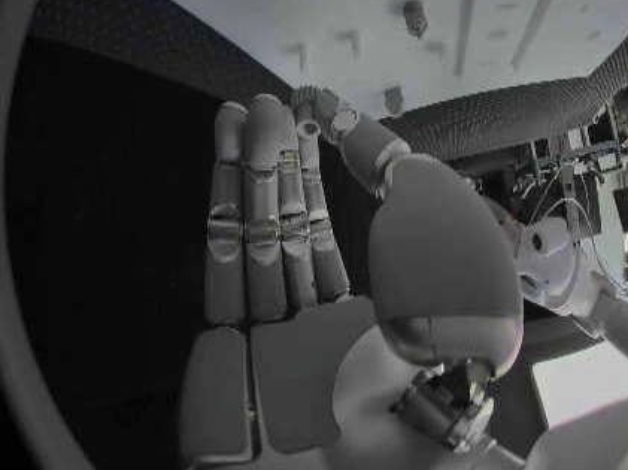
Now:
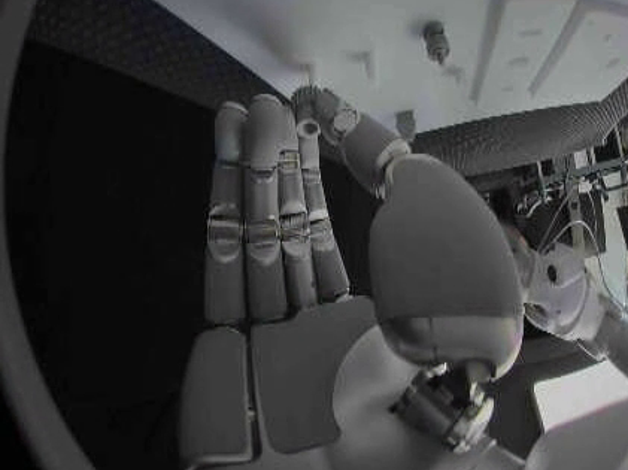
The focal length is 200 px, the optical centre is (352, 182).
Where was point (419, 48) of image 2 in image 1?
[400, 25]
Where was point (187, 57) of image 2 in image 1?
[187, 44]
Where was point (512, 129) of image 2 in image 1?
[500, 105]
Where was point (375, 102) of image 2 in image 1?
[363, 80]
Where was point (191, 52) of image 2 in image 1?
[192, 40]
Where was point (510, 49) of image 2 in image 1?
[487, 23]
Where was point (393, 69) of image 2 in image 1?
[377, 47]
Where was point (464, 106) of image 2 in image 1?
[448, 81]
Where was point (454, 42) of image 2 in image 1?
[431, 17]
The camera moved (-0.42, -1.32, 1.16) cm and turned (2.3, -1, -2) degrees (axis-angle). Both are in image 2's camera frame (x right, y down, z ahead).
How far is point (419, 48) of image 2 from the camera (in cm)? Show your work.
Match in image 1: (400, 25)
Lens distortion: too large to triangulate
Depth ≈ 12.1 cm
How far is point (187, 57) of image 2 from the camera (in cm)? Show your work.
Match in image 1: (187, 44)
Lens distortion: too large to triangulate
Depth ≈ 10.0 cm
